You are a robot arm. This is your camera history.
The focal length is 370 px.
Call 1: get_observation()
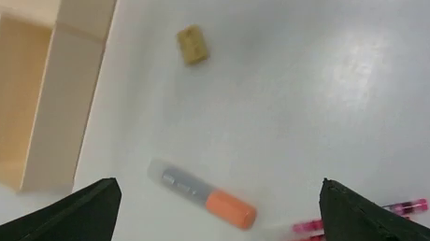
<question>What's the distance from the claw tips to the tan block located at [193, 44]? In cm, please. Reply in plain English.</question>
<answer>The Euclidean distance from the gripper fingertips to the tan block located at [193, 44] is 23.3 centimetres.</answer>
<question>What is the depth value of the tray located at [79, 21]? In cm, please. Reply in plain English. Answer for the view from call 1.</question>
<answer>The distance from the camera to the tray located at [79, 21] is 35.2 centimetres.</answer>
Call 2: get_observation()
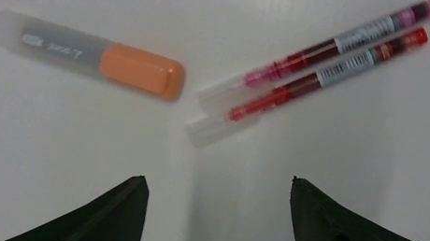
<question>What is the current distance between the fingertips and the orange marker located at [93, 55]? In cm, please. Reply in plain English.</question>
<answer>From the fingertips, the distance to the orange marker located at [93, 55] comes to 12.9 centimetres.</answer>
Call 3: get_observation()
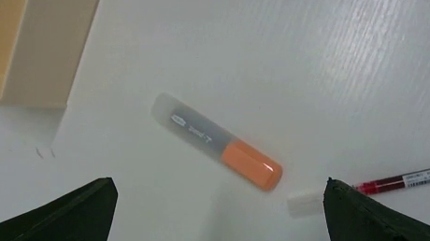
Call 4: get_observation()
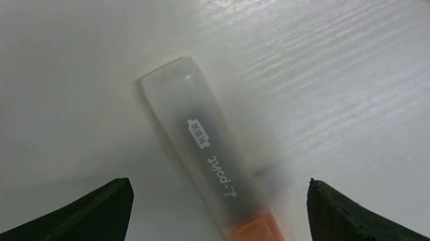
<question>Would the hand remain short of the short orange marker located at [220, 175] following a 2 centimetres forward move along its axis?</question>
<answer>No</answer>
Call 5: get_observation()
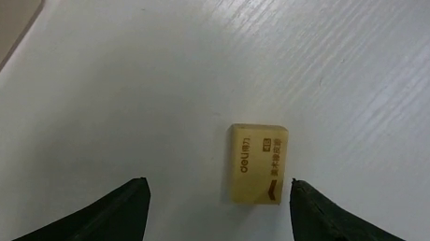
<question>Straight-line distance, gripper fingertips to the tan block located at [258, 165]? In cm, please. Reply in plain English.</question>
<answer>Distance from the claw tips to the tan block located at [258, 165] is estimated at 2.0 centimetres.</answer>
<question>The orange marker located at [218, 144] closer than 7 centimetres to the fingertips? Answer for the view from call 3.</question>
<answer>No</answer>
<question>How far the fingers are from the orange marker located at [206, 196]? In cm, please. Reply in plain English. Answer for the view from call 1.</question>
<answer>The gap from the gripper tips to the orange marker located at [206, 196] is around 21.2 centimetres.</answer>
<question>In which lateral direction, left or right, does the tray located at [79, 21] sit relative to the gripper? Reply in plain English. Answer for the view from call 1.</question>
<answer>Aligning the TCP with the tray located at [79, 21] requires a shift to the left.</answer>
